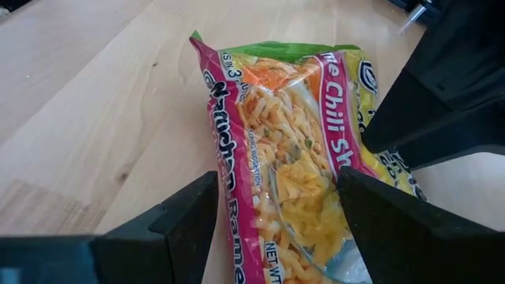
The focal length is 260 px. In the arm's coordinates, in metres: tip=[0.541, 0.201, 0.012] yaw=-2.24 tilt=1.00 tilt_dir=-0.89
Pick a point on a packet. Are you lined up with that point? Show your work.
Packet: at (285, 118)
Spot straight below the gripper: (277, 185)
Offset right in the image ≈ -0.001 m
Offset up in the image ≈ 0.024 m
Image right, in the arm's axes = (cos(yaw), sin(yaw)) = (cos(-2.24), sin(-2.24)) = (-0.620, -0.784)
Image up, in the arm's axes = (-sin(yaw), cos(yaw)) = (0.784, -0.620)
Move = offset right × image right + offset up × image up = -0.001 × (-0.620, -0.784) + 0.024 × (0.784, -0.620) = (0.019, -0.014) m
New position = tip + move = (0.541, 0.201) + (0.019, -0.014) = (0.560, 0.187) m
Distance to move = √(0.019² + (-0.014)²) = 0.024 m
Lined up (within 0.02 m)? 0.024 ≥ 0.02, so no
